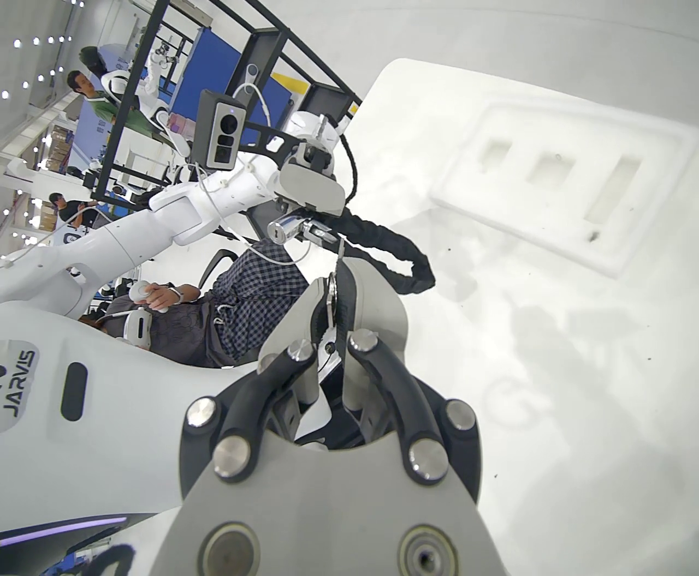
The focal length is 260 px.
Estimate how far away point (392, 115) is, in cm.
62.6
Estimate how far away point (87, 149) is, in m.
3.59
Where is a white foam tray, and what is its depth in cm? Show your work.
Position in the image: (574, 179)
Edge pixels: (532, 242), (591, 103)
Size in the image = √((591 - 532)² + (242 - 103)²) = 151 px
Real size ≈ 21.5 cm
Depth = focal length × real size / size in the image = 260 × 21.5 / 151 = 37.0 cm
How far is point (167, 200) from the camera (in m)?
0.45
